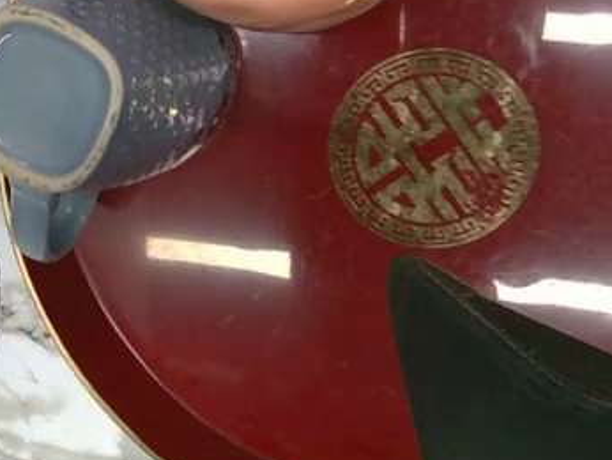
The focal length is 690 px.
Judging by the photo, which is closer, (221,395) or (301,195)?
(301,195)

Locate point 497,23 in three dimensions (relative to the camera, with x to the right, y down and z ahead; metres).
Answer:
(0.063, -0.068, 0.233)

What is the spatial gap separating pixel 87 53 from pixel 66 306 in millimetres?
129

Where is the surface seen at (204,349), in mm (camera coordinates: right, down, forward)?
(-41, 47, 275)

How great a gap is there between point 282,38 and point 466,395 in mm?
161

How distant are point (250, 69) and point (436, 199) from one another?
0.080 m

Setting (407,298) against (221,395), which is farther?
(221,395)

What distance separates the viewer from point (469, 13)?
0.762 feet

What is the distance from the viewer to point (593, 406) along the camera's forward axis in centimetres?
7.5

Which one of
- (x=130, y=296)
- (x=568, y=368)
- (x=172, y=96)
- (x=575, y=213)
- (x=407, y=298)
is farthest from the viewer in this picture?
(x=130, y=296)

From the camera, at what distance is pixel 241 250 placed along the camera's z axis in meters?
0.261

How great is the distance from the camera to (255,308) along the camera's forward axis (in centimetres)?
26.8

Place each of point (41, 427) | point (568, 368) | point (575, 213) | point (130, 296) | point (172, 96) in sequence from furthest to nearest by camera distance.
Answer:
point (41, 427) > point (130, 296) > point (575, 213) > point (172, 96) > point (568, 368)

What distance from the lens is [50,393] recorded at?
0.953 feet

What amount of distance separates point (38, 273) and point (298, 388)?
109 mm

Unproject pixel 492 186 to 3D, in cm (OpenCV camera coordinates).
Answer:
(6.4, -1.5, 24.8)

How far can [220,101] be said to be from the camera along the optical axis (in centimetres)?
22.2

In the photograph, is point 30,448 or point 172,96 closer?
point 172,96

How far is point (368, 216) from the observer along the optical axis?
25.4 cm

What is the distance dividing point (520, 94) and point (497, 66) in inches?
0.48

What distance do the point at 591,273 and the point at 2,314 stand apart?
0.229 m

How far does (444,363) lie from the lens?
0.118 m

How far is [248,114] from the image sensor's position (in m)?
0.247
